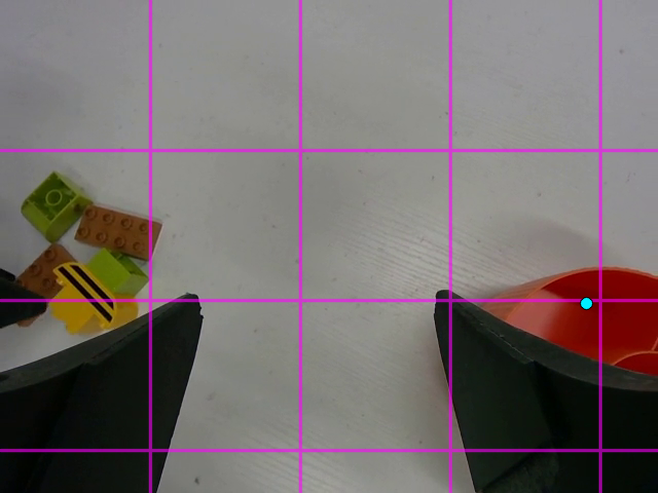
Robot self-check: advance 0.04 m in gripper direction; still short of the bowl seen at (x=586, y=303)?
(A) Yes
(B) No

A

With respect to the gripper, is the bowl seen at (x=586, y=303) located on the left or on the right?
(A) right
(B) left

A

